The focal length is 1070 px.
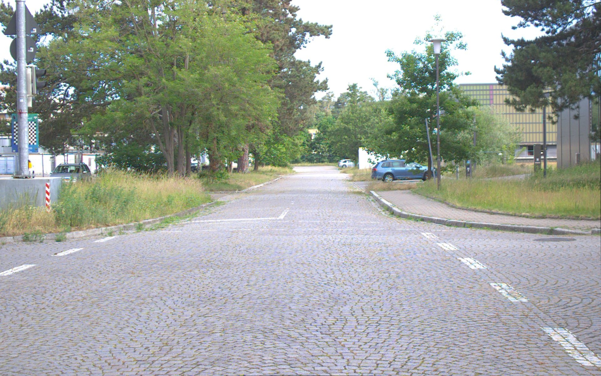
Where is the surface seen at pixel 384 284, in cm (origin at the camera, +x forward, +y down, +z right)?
(1215, 113, 97)

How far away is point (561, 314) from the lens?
9898 mm

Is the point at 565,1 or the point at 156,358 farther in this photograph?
the point at 565,1

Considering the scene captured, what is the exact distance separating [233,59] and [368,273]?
131 ft

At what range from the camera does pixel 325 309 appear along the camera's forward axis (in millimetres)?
10189

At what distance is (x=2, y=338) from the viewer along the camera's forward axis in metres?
8.96

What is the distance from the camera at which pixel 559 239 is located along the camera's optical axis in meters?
18.5

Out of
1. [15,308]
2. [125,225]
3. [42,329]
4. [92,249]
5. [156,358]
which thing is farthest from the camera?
[125,225]

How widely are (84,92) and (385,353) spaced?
54.4 metres

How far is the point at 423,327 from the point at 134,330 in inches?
97.7

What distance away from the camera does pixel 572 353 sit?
804 cm

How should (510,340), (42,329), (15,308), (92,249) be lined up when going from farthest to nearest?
(92,249), (15,308), (42,329), (510,340)

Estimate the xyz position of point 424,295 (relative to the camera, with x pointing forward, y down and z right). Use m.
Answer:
(11.11, 1.14, 1.30)

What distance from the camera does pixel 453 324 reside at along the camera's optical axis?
9287mm

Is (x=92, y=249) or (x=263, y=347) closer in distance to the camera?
(x=263, y=347)

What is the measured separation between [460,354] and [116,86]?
49.0 metres

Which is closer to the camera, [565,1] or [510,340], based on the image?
[510,340]

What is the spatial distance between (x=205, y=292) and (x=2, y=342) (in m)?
3.21

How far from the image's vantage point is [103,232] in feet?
71.4

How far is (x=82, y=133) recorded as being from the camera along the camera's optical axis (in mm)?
62342

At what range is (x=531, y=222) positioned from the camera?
23841 mm

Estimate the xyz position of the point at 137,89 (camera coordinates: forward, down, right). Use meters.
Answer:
(56.54, -4.96, -8.46)

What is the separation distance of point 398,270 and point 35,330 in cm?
555
